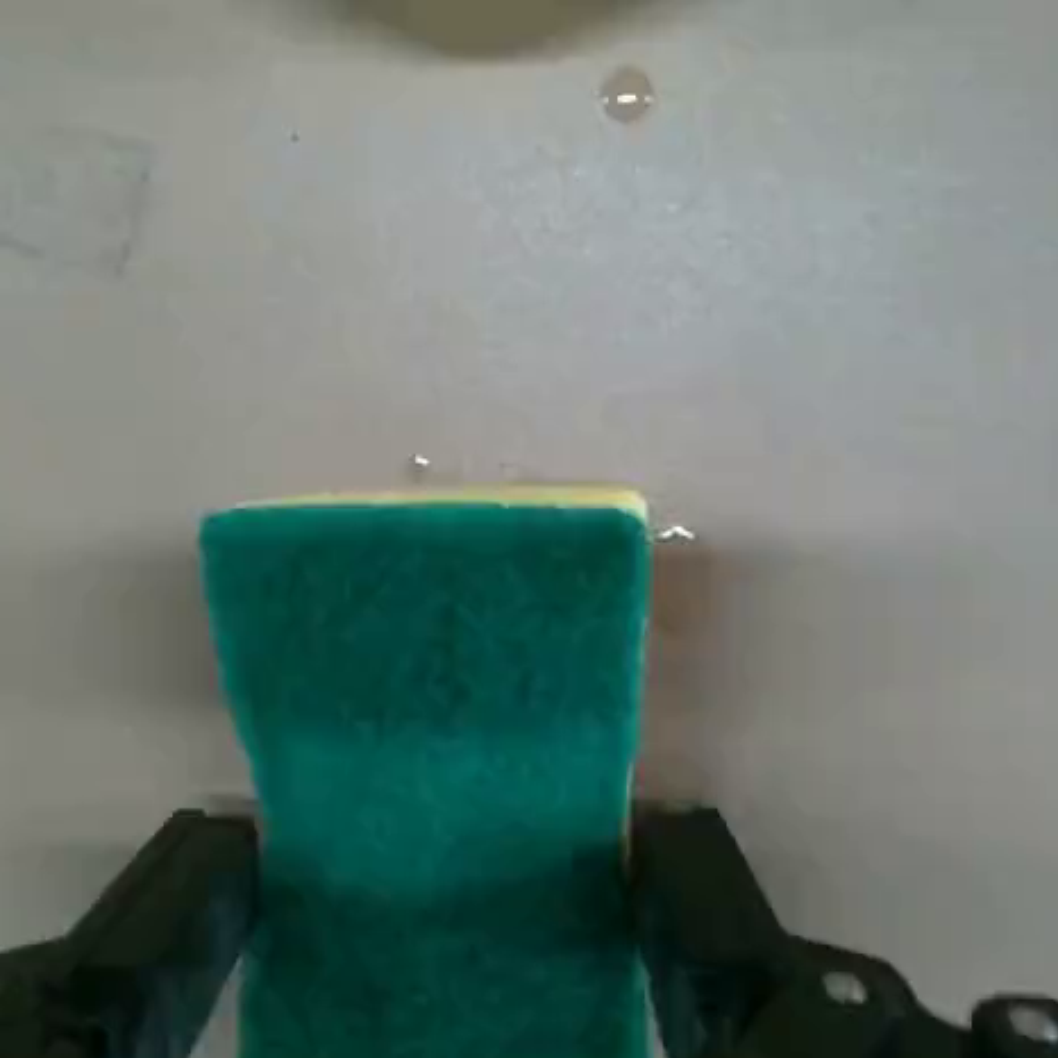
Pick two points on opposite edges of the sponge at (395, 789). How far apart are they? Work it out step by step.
Physical size ~ 5.8 cm
Endpoints: (258, 790), (628, 788)
Size in the image = sqrt((628 - 258)**2 + (790 - 788)**2) = 370 px
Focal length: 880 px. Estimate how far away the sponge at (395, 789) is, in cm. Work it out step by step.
Depth = focal length * physical size / size in the image = 880 * 5.8 / 370 = 13.8 cm
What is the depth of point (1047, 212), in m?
0.14
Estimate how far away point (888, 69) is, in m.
0.14
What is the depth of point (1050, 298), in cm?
14.6
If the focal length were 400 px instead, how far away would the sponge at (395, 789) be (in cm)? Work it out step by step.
Depth = focal length * physical size / size in the image = 400 * 5.8 / 370 = 6.3 cm
